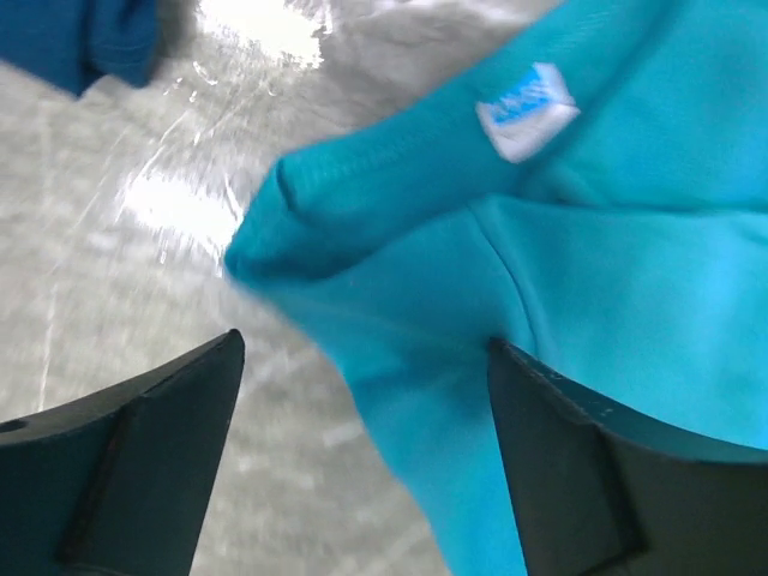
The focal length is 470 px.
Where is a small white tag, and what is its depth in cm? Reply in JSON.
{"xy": [529, 114], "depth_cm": 14.1}
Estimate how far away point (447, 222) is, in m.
0.159
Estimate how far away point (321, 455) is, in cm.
21.6
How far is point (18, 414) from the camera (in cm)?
20.1
